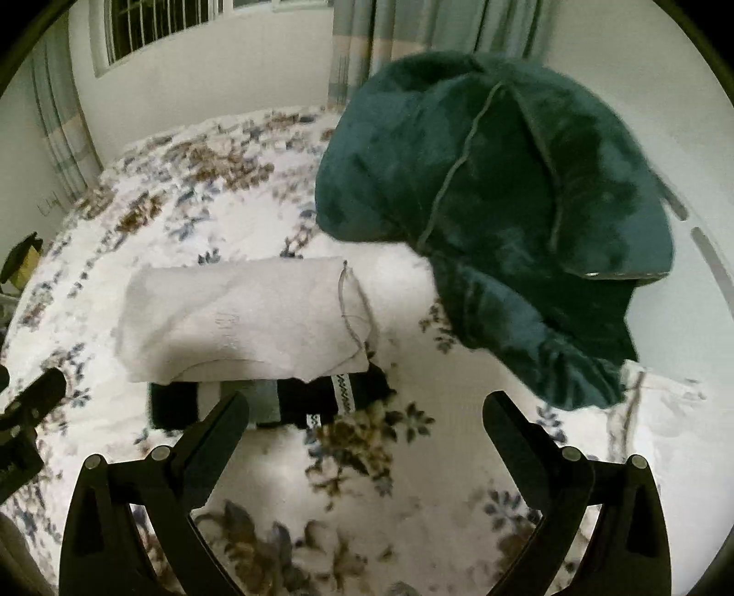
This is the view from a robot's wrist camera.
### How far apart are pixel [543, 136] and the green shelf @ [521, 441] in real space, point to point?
can't see any green shelf

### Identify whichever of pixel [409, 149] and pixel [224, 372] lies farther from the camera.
pixel [409, 149]

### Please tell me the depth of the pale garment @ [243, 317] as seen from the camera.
11.3 inches

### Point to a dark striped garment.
[294, 404]

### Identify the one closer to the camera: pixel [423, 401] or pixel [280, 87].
pixel [423, 401]

